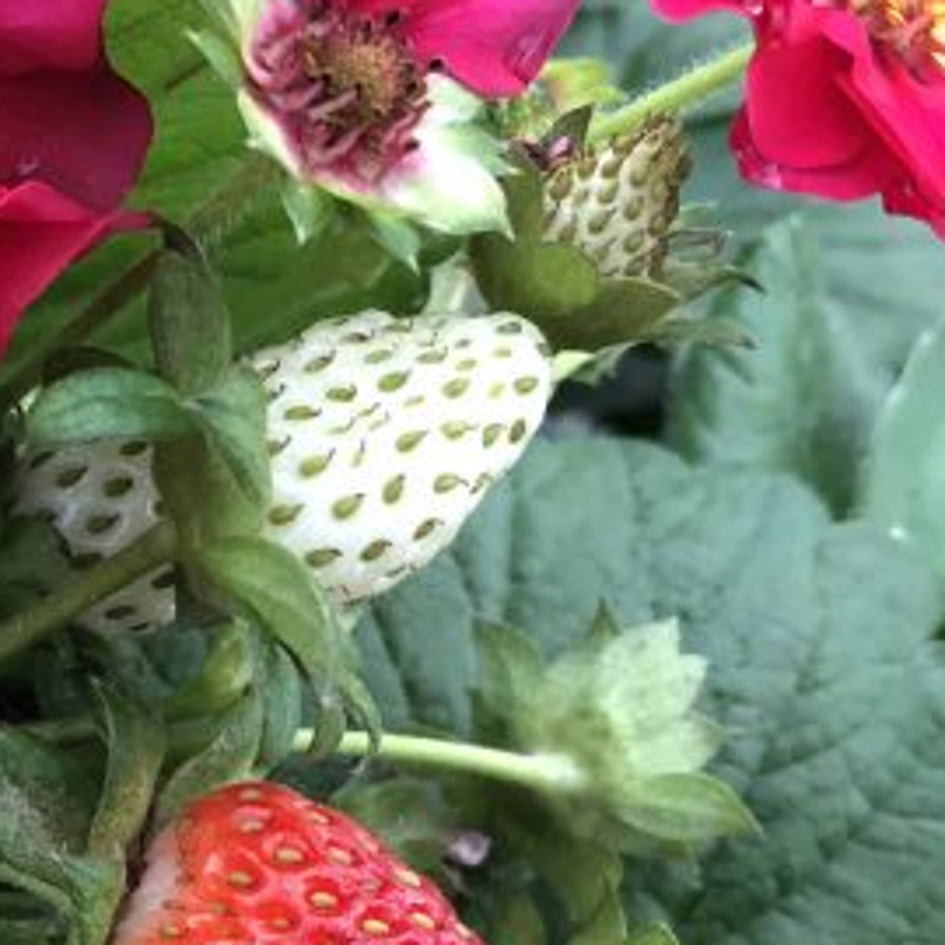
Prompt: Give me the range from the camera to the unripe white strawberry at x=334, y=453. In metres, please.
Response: Approximately 0.202 m

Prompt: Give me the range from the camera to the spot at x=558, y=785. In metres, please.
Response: Approximately 0.223 m

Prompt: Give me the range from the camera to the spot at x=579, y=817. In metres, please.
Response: Approximately 0.224 m

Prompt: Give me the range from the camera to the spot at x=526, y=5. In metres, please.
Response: Approximately 0.204 m

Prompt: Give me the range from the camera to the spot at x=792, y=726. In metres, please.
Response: Approximately 0.256 m

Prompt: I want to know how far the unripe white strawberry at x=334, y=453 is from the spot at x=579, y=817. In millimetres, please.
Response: Approximately 34 mm

